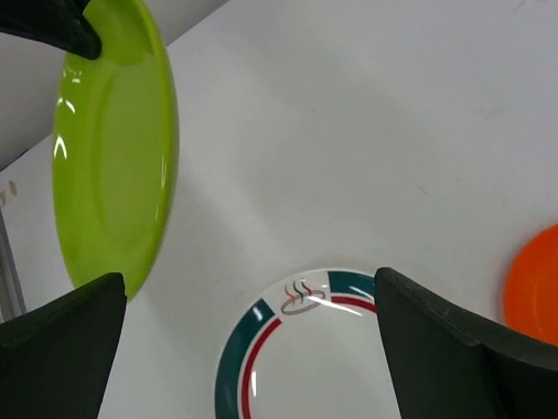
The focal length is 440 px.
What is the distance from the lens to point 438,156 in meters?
0.41

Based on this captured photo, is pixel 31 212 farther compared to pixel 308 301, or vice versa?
pixel 31 212

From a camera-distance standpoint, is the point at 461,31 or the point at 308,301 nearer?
the point at 308,301

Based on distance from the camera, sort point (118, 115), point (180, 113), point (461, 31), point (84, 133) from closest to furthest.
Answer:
point (118, 115) < point (84, 133) < point (461, 31) < point (180, 113)

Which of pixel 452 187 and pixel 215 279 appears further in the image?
pixel 215 279

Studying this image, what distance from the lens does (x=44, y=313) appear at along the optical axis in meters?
0.10

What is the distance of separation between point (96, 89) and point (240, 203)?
0.781 ft

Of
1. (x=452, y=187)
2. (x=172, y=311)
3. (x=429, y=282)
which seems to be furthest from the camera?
(x=172, y=311)

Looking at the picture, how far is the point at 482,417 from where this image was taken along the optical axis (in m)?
0.08

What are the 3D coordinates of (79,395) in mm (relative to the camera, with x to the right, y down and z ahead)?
(-51, 48, 108)

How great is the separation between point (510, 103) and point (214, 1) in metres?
0.44

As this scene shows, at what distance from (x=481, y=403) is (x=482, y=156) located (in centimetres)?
36.6

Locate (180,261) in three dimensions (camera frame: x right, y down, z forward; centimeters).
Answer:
(-10.3, 5.5, 45.0)

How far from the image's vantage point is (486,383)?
74mm

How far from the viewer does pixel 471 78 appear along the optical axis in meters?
0.44

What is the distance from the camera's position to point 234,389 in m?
0.36

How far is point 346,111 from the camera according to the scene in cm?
46.7

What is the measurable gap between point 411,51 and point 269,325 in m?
0.32

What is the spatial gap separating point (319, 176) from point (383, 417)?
8.92 inches

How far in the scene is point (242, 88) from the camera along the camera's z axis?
20.80 inches

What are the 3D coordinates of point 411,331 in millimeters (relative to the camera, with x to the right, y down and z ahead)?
(34, 31, 112)

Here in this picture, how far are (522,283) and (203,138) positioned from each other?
35.6 cm

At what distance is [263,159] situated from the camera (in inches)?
18.66
